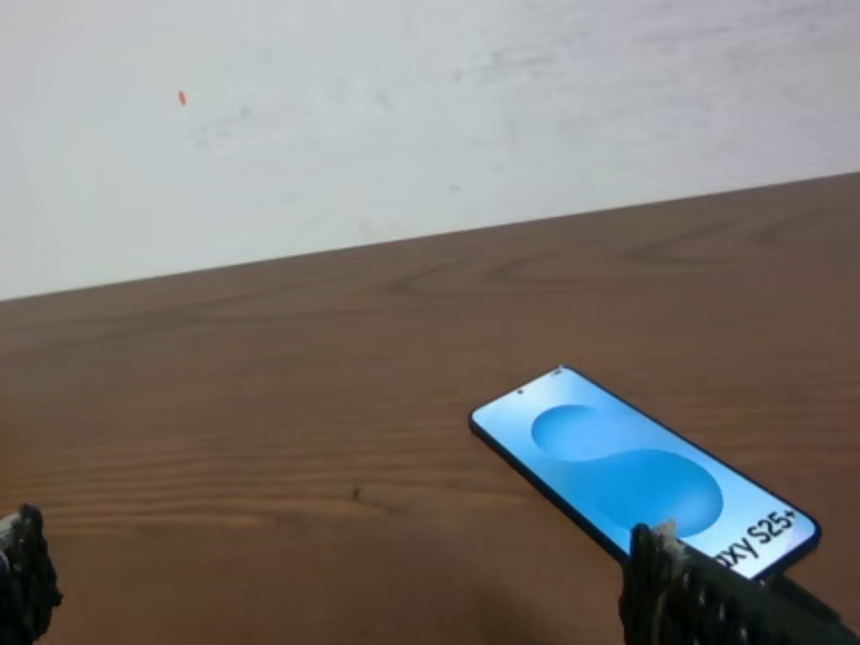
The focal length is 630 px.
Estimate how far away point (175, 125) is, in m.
0.573
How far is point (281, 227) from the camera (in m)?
0.616
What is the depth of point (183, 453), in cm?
39.1
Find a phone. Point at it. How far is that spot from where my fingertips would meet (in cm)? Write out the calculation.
Where the fingertips would meet: pixel (336, 566), depth ≈ 9.5 cm
Phone: pixel (626, 477), depth ≈ 29.6 cm
Ahead = object depth - fingertip depth = 29.6 - 9.5 = 20.1 cm
Right of the fingertips ≈ 13.6 cm
Down from the fingertips ≈ 2.9 cm
Total distance = √(ahead² + right² + down²) = √(20.1² + 13.6² + 2.9²) = 24.4 cm
